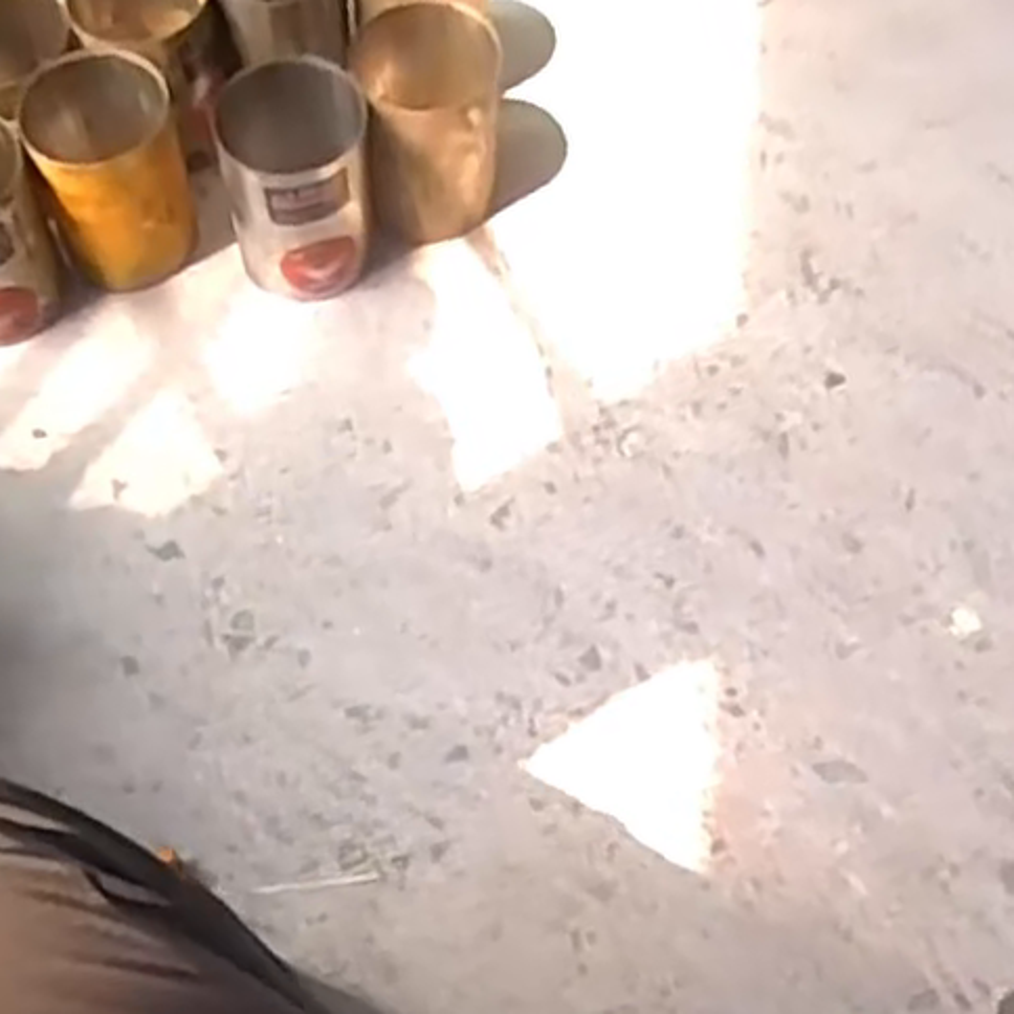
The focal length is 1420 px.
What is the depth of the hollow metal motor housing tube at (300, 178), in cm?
90.7
